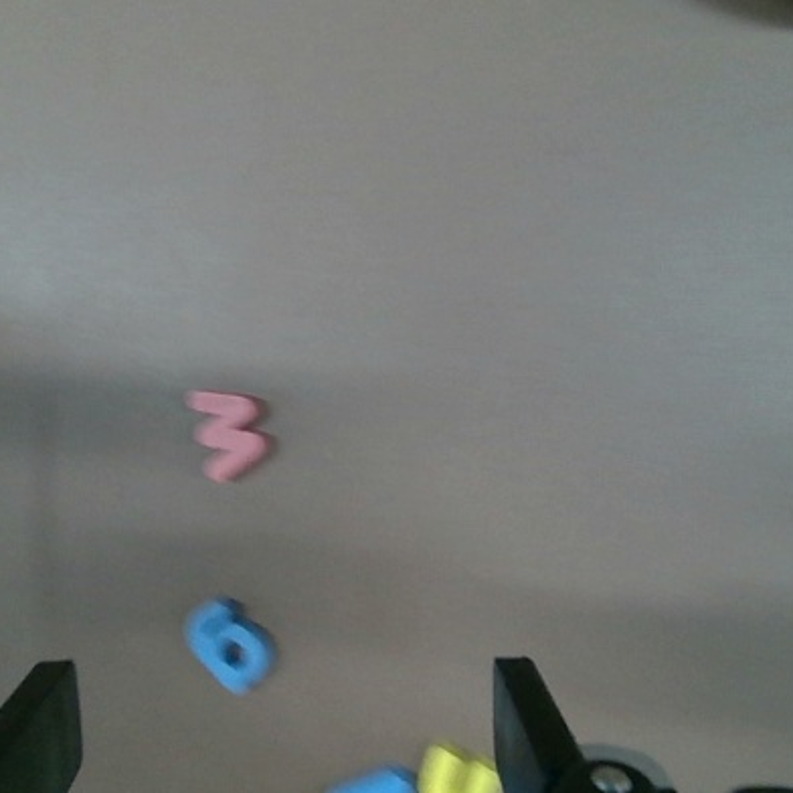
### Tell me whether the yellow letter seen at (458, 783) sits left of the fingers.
no

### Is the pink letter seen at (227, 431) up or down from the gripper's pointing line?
up

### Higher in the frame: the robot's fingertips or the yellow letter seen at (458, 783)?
the robot's fingertips

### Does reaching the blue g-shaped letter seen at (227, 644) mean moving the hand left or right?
left

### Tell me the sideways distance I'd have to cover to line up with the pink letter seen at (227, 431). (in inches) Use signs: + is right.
-1.2

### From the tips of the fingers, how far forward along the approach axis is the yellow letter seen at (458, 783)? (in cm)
11.3

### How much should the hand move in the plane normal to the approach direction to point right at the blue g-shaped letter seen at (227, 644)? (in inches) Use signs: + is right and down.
-1.2, 2.2

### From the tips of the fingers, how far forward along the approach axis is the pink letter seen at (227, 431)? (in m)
0.148

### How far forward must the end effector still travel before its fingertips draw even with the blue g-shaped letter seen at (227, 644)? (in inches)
5.4

